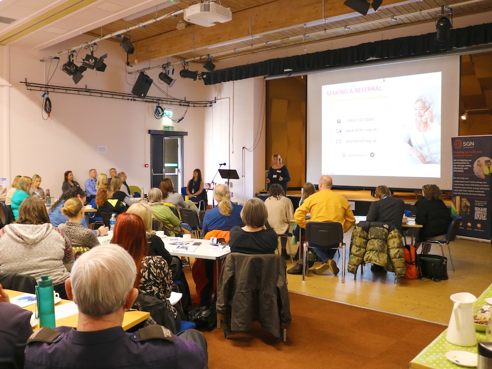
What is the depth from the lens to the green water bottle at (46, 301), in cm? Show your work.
Edge pixels: (43, 275), (46, 327)
Physical size across the view ≈ 25.0 cm
Size in the image = √((46 − 43)² + (327 − 275)²) = 52 px
Focal length ≈ 430 px
Distance = focal length × physical size ÷ size in the image = 430 × 25.0 ÷ 52 = 206.7 cm
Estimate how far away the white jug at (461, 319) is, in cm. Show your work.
Edge pixels: (461, 292), (461, 346)
Physical size across the view ≈ 22.3 cm
Size in the image = 346 − 292 = 54 px
Distance = focal length × physical size ÷ size in the image = 430 × 22.3 ÷ 54 = 177.6 cm
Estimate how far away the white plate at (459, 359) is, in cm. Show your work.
Edge pixels: (445, 355), (477, 361)
Physical size across the view ≈ 12.7 cm
Size in the image = √((477 − 445)² + (361 − 355)²) = 33 px
Distance = focal length × physical size ÷ size in the image = 430 × 12.7 ÷ 33 = 165.5 cm
